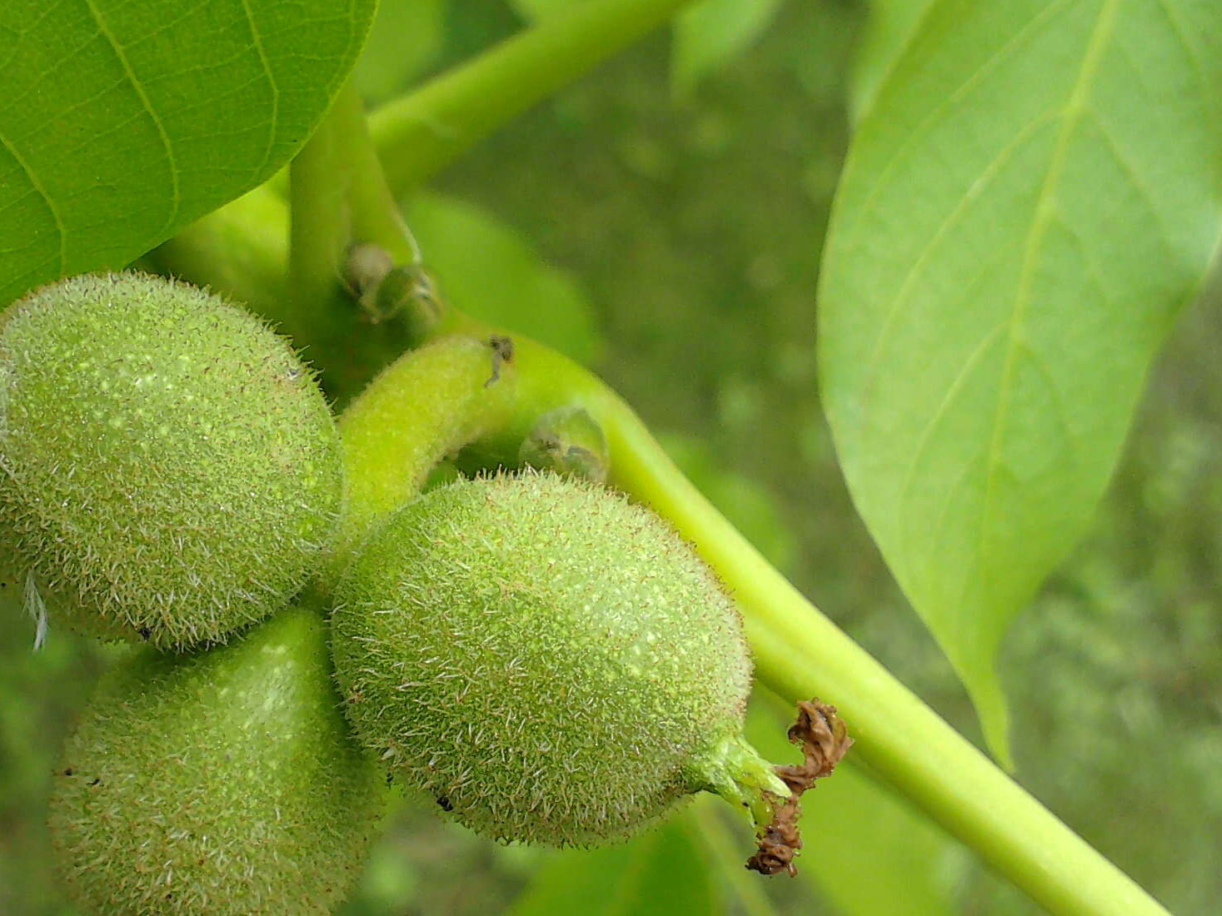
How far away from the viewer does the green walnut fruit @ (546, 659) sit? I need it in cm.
12.7

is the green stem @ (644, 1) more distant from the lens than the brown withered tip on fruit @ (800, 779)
Yes

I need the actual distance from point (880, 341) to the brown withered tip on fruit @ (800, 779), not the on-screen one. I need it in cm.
3.3

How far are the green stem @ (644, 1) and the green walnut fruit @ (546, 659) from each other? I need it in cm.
7.3

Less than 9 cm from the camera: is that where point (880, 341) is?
No

